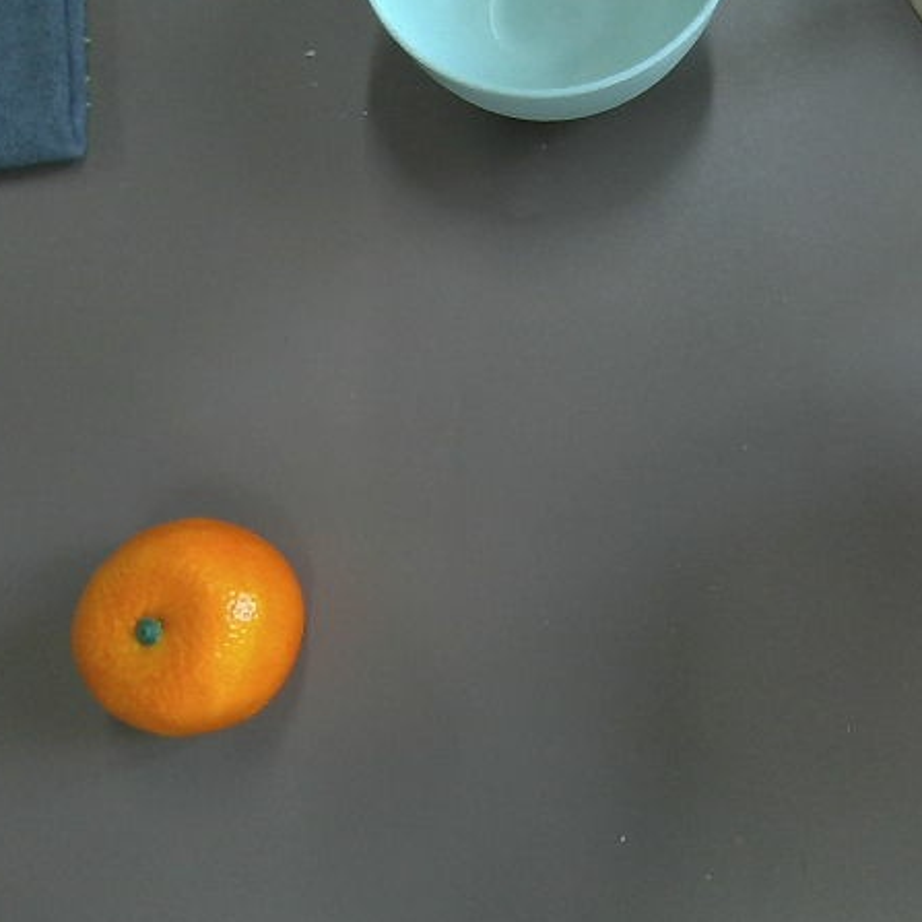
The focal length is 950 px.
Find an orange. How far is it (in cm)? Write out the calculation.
Pixel: (186, 632)
Opposite edges: (115, 553), (265, 703)
Size in the image = √((265 − 115)² + (703 − 553)²) = 212 px
Real size ≈ 7.0 cm
Distance from the camera = focal length × real size / size in the image = 950 × 7.0 / 212 = 31.4 cm
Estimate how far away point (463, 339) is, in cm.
36.7
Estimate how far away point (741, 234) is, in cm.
36.4
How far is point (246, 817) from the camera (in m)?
0.346
